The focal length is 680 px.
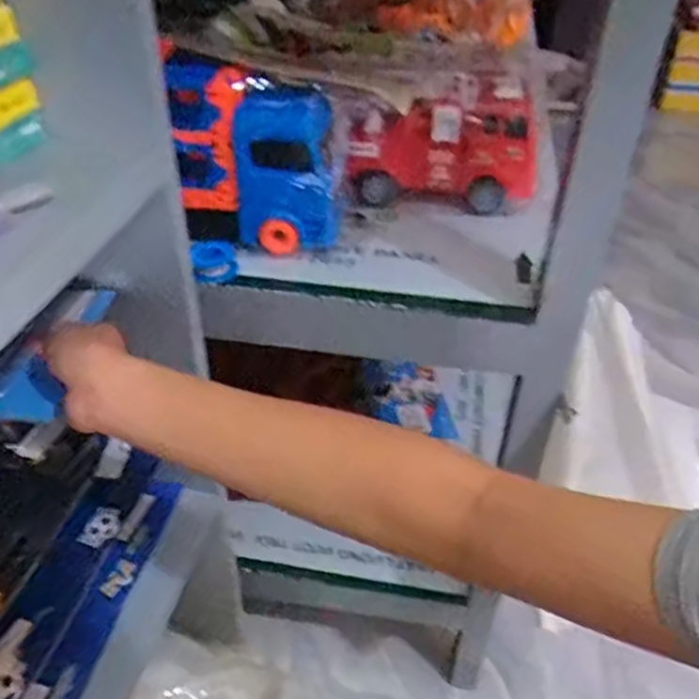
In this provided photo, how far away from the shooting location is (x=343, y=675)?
1.001 m

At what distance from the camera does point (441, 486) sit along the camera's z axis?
33.5 cm

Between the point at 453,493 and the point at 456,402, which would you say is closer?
the point at 453,493

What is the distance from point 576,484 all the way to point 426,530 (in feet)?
1.125

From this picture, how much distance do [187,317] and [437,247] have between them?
0.310m

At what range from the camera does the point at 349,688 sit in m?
0.993

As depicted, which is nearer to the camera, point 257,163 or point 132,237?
point 132,237

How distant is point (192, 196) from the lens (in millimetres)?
668

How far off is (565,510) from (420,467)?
7.2cm

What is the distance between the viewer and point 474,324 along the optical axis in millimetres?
593

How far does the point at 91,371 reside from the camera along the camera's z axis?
398mm

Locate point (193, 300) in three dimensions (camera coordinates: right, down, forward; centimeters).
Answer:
(-11.9, -3.8, 51.7)

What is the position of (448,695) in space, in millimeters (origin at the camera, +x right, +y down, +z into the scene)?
(143, 499, 975)

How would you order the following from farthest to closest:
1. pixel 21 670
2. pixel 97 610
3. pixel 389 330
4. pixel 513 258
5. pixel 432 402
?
pixel 432 402 > pixel 513 258 > pixel 389 330 > pixel 97 610 > pixel 21 670

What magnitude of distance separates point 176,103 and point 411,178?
0.254 metres

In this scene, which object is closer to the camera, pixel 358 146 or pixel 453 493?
pixel 453 493

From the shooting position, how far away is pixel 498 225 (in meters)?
0.706

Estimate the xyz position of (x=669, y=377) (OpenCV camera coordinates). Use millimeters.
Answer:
(308, 27, 651)

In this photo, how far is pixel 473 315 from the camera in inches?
23.35

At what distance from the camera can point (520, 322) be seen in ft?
1.924

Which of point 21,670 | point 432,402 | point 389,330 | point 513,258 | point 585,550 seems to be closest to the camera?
point 585,550

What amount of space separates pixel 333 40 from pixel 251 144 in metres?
0.170

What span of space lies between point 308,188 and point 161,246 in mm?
184
